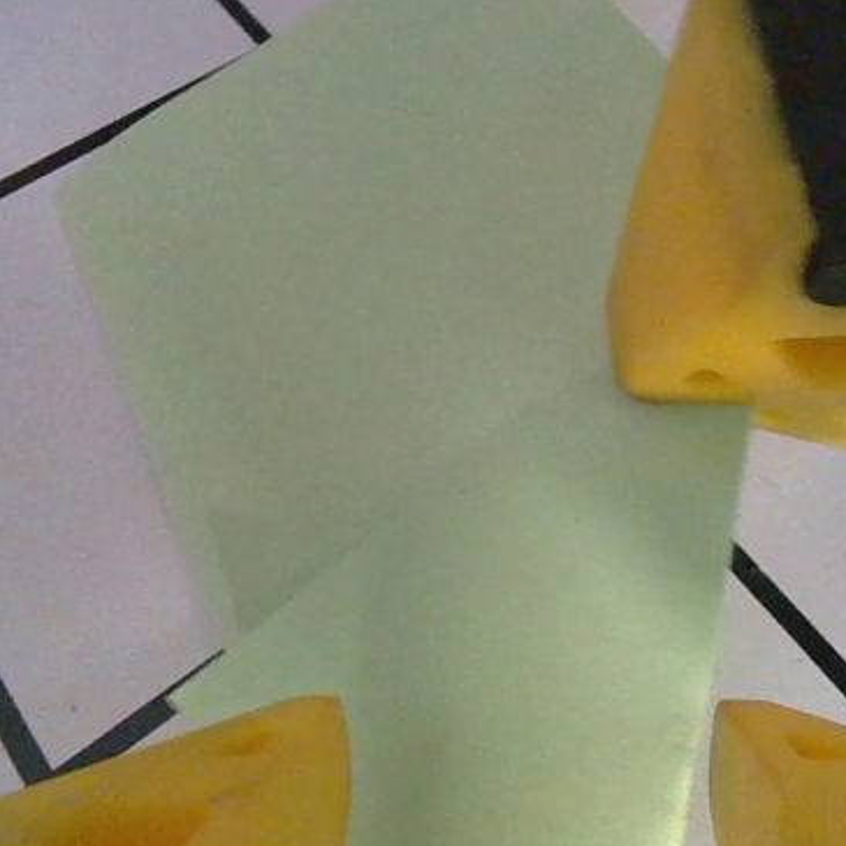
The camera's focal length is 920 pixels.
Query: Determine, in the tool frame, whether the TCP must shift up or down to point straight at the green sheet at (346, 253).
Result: up
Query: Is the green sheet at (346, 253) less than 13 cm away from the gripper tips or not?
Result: yes
